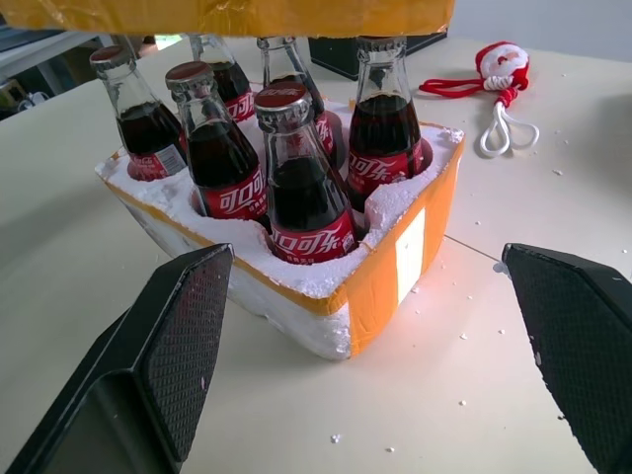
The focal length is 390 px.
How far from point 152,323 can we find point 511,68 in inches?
21.47

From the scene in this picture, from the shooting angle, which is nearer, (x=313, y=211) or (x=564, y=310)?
(x=564, y=310)

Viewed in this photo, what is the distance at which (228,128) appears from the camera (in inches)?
9.37

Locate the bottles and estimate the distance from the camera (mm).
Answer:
(302, 187), 199 mm

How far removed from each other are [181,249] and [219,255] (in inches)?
8.72

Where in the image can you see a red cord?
(453, 85)

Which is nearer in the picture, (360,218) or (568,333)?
(568,333)

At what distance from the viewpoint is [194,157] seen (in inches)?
9.46

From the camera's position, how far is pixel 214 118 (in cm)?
23.2

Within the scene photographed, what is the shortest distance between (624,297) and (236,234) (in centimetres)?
19.8

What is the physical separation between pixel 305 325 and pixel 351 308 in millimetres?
32

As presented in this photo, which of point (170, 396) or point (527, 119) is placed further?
point (527, 119)

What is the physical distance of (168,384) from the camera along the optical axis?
64 millimetres

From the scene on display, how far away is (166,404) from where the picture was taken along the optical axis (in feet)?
0.206

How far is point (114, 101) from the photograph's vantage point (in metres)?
0.274

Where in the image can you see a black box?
(335, 50)

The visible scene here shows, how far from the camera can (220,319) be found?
9.2cm

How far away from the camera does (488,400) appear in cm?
24.7

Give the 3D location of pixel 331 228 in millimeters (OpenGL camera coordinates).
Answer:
(11, 4, -212)

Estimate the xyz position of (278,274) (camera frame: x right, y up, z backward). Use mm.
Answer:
(-18, -20, -211)
